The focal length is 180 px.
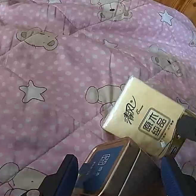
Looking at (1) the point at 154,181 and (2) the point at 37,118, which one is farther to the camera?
(2) the point at 37,118

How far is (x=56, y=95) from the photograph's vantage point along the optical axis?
0.586 feet

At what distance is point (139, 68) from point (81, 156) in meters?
0.14

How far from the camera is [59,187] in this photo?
3.18 inches

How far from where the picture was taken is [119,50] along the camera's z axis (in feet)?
0.77

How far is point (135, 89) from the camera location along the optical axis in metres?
0.15

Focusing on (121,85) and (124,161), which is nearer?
(124,161)

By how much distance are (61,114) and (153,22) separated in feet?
0.68

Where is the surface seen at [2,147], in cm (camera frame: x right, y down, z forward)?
(-8.3, 4.0, 13.8)

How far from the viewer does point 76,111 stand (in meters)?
0.17

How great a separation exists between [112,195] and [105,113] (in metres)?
0.10

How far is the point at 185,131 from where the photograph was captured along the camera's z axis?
0.457 ft

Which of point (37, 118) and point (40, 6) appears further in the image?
point (40, 6)

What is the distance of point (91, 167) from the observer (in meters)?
0.12

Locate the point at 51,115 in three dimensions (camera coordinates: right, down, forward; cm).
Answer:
(-4.4, 1.6, 16.6)

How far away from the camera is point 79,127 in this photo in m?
0.17

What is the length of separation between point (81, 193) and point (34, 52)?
15.8 cm
